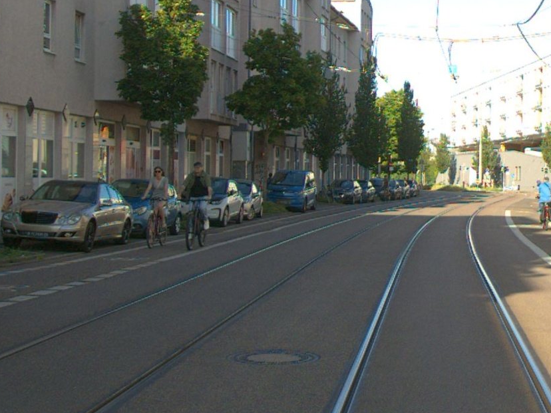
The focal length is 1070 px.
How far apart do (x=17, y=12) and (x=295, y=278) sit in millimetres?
16377

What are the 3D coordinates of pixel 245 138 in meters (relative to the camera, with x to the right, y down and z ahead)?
(-1.50, -3.40, 56.81)

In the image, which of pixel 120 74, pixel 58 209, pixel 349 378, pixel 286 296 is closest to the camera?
pixel 349 378

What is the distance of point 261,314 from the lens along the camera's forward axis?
477 inches

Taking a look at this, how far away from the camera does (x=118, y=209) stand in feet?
83.5

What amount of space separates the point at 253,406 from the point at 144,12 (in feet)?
91.3

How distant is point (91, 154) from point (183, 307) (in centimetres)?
2373

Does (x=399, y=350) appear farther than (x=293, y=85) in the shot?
No

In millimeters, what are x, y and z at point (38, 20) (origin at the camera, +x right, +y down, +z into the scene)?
(-6600, -4987, 31267)

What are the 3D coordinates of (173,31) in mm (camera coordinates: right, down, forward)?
(-3160, -5228, 34207)

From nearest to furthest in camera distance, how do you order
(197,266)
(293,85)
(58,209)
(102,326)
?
(102,326) < (197,266) < (58,209) < (293,85)

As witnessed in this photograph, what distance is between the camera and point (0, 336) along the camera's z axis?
35.2 ft

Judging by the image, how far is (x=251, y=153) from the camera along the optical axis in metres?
62.8

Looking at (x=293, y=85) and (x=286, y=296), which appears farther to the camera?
(x=293, y=85)

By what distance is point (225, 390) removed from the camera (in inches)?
311

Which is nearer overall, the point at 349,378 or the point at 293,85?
the point at 349,378

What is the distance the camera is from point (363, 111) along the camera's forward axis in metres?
76.4

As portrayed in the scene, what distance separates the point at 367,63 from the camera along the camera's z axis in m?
77.0

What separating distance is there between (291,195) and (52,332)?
39.9m

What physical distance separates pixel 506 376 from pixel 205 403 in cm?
241

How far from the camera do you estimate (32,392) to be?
8.03 meters

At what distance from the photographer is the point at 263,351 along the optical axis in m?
9.62

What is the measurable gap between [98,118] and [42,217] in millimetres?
13336
